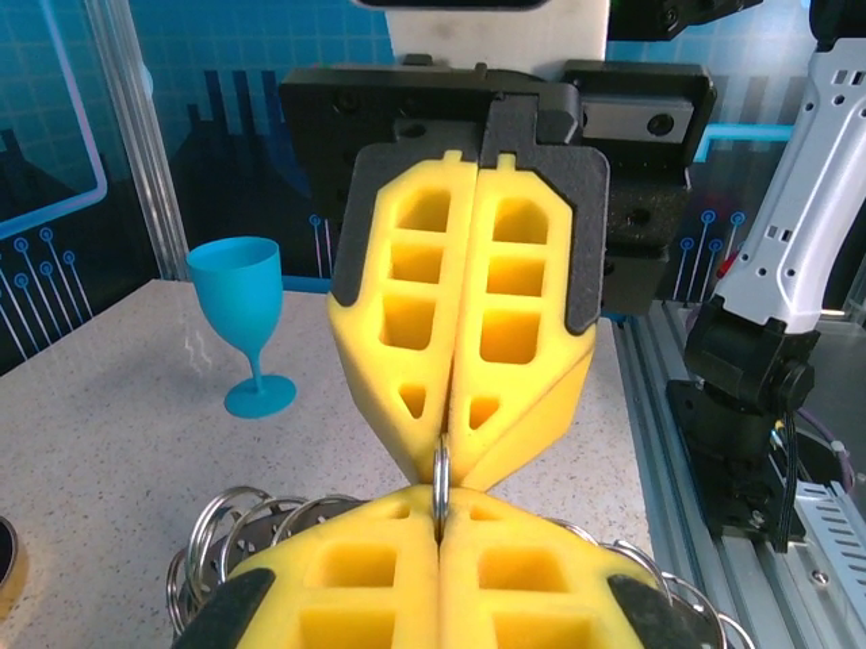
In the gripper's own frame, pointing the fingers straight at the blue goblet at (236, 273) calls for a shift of 7.0 inches left and 3.7 inches down.
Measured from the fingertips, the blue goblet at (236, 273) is 16.0 inches away.
